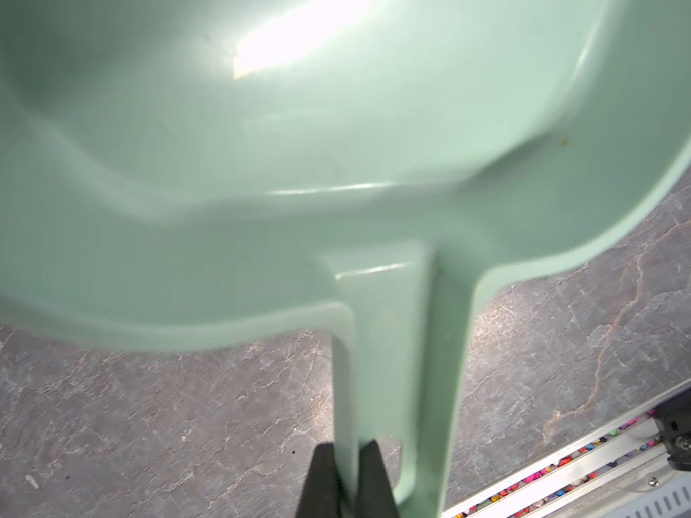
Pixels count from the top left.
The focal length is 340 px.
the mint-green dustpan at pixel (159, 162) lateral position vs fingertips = left: 3.1 centimeters
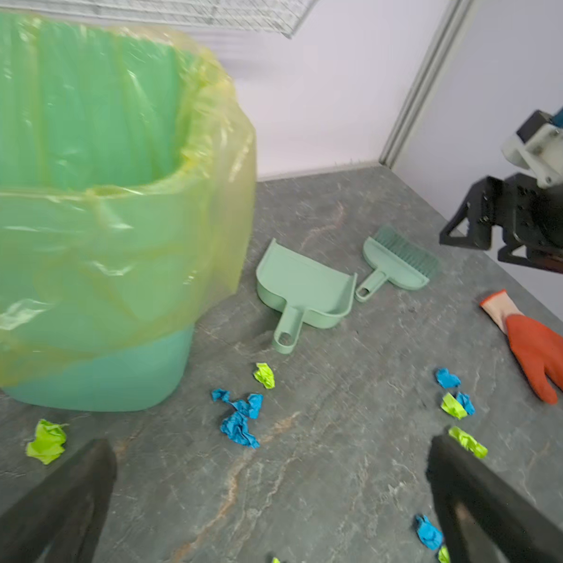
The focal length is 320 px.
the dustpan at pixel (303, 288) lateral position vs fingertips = right: 6.5 centimeters
